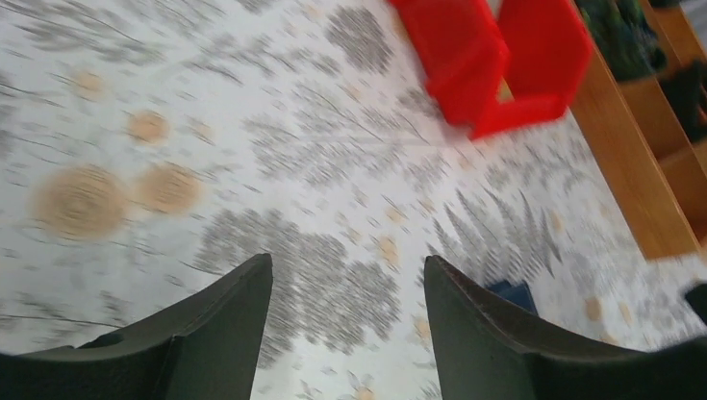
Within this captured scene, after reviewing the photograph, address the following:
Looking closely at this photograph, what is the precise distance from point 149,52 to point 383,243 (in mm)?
189

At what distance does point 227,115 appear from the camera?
26.0 cm

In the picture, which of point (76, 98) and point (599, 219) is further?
point (599, 219)

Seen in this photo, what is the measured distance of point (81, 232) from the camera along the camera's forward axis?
205 mm

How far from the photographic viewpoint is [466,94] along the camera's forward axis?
0.314 m

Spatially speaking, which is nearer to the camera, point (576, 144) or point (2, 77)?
point (2, 77)

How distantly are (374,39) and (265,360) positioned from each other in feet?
0.838

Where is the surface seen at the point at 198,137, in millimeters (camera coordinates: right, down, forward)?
(-92, -37, 247)

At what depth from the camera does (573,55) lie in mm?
347

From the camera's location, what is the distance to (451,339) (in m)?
0.112

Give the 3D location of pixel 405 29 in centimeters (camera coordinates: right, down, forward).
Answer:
(4.5, -14.7, 36.1)

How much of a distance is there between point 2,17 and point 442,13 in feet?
0.903

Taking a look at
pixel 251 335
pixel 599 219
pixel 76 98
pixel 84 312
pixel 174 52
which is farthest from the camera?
pixel 599 219

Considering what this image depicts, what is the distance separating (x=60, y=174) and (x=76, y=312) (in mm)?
70

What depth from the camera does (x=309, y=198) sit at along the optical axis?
0.267 m

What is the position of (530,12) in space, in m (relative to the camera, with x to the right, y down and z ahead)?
(0.157, -0.166, 0.369)

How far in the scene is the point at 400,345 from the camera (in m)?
0.263

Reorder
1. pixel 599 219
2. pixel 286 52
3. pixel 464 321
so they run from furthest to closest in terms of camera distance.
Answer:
pixel 599 219 > pixel 286 52 > pixel 464 321

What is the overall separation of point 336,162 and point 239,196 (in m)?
0.072

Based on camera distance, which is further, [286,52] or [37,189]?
[286,52]

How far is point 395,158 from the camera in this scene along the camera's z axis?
310 millimetres

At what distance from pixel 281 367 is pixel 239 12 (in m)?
0.235

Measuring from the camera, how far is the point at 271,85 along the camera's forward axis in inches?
11.11
